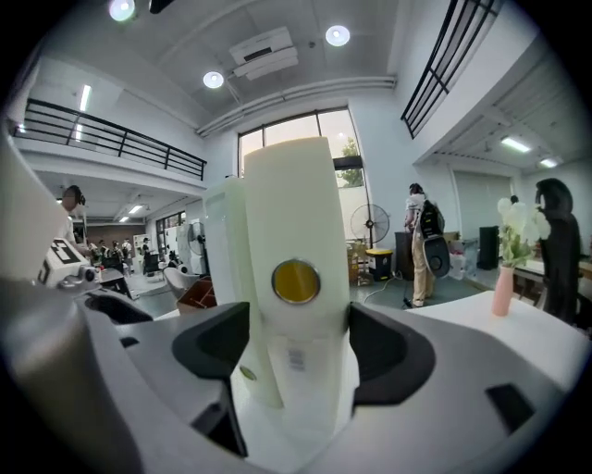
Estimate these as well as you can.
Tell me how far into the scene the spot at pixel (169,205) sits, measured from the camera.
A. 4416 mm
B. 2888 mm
A. 4416 mm

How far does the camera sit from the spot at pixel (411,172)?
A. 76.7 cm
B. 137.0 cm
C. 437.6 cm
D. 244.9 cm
D. 244.9 cm

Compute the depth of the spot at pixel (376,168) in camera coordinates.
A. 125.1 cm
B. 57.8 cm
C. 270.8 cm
C. 270.8 cm

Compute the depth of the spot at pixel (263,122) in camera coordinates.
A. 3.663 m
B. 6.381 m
A. 3.663 m

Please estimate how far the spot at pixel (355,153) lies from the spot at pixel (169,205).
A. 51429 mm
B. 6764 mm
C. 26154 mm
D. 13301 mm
B. 6764 mm

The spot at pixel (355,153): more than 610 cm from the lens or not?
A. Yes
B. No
B. No

